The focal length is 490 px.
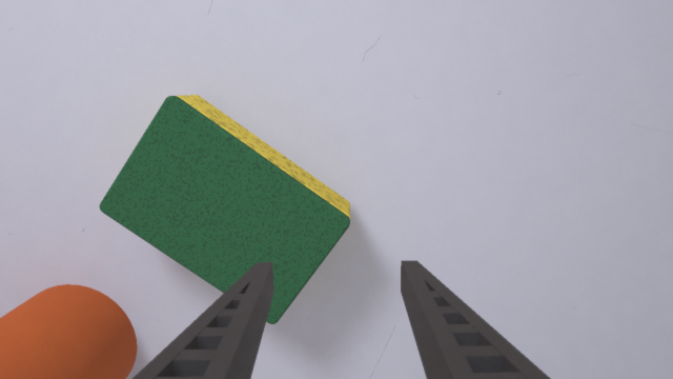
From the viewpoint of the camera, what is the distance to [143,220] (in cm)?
22.4

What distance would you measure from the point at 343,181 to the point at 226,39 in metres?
0.092

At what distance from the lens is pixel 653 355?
27.0 cm

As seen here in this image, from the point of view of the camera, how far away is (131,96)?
250mm

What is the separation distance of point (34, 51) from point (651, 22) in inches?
11.94

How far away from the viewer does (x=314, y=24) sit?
24.1 centimetres

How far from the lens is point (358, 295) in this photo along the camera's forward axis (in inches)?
10.56

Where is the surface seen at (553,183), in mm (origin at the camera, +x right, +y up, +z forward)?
(111, 3, 253)

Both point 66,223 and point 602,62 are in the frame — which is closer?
point 602,62

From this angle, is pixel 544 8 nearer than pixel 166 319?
Yes

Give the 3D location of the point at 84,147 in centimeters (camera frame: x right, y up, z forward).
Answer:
(-13.1, 2.2, 25.7)

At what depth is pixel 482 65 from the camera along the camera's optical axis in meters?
0.242

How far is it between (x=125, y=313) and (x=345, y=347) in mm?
124

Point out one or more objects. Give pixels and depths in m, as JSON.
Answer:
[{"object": "sponge", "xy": [225, 201], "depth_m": 0.221}]

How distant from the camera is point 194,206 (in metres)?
0.222

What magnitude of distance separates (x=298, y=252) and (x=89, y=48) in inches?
5.77

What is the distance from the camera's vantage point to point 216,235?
0.225 meters
